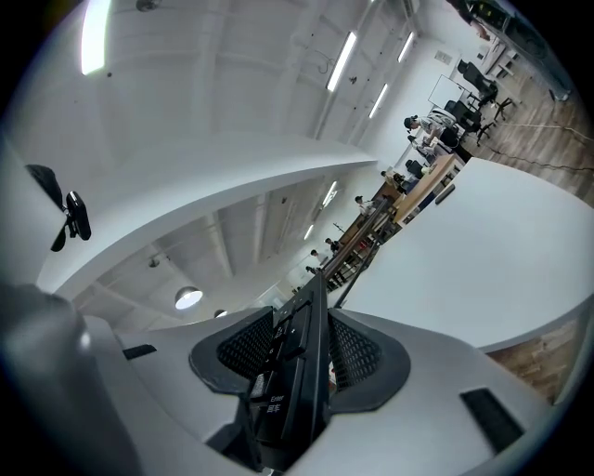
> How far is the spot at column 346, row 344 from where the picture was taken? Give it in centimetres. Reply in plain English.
In camera coordinates, the spot at column 346, row 344 has a depth of 7.0 cm.
